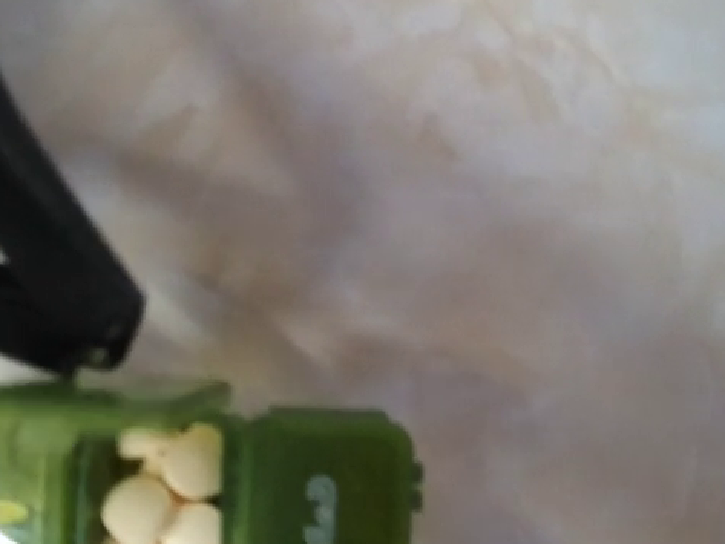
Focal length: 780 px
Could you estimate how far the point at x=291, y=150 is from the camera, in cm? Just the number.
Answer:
15.9
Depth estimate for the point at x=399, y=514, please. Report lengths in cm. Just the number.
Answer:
12.1
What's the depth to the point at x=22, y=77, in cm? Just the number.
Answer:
16.9
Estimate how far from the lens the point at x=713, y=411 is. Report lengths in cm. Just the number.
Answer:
14.3
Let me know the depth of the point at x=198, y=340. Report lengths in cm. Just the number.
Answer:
15.5
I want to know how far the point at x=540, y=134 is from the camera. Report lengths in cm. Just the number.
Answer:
15.5
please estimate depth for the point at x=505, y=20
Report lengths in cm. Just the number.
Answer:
16.0
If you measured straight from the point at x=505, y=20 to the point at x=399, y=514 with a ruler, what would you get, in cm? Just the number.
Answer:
10.3
